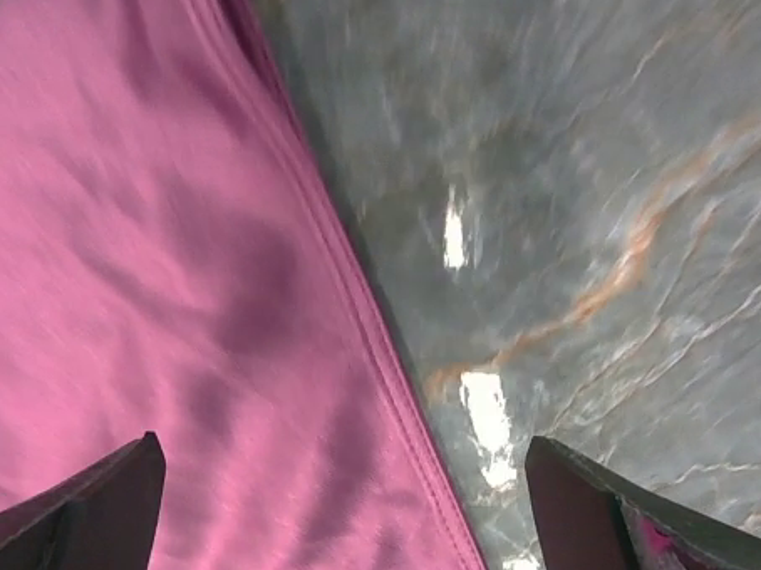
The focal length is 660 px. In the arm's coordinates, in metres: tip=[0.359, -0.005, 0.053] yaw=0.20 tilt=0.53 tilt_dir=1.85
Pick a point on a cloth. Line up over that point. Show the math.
Cloth: pixel (84, 248)
Spot straight below the gripper: (350, 392)
Error right in the picture ≈ -0.070 m
Error up in the picture ≈ 0.041 m
Picture right, in the arm's axes = (cos(yaw), sin(yaw)) = (cos(0.20), sin(0.20)) = (0.980, 0.199)
Picture up, in the arm's axes = (-sin(yaw), cos(yaw)) = (-0.199, 0.980)
Move = error right × picture right + error up × picture up = -0.070 × (0.980, 0.199) + 0.041 × (-0.199, 0.980) = (-0.077, 0.026) m
Goal = tip + move = (0.359, -0.005) + (-0.077, 0.026) = (0.282, 0.021) m
Length of the move = √((-0.077)² + 0.026²) = 0.081 m
Lined up to begin with (within 0.02 m)? 0.081 ≥ 0.02, so no
